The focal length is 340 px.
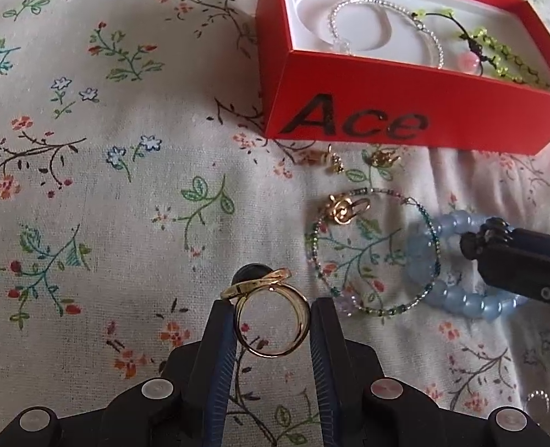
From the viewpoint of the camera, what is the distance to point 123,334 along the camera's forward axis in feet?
0.44

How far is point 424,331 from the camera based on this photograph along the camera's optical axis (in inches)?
6.33

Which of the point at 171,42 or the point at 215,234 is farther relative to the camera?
the point at 171,42

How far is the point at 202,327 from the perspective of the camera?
0.14 m

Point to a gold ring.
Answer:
(270, 322)

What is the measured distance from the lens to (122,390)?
124 mm

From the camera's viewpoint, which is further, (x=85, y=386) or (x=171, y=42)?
(x=171, y=42)

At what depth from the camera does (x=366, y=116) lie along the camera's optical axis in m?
0.18

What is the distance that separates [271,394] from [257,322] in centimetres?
2.8

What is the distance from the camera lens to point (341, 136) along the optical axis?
19.2 centimetres

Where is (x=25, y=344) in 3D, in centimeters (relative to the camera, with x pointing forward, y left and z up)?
(12.0, 8.8, -4.4)

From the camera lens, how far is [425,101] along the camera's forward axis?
170 millimetres

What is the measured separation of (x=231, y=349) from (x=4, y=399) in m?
0.09

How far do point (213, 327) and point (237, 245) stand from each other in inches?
2.34

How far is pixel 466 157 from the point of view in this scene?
0.695ft

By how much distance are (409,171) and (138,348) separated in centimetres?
15.1

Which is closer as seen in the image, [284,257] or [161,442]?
[161,442]

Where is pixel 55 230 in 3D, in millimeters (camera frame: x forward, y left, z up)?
(139, 84, -4)
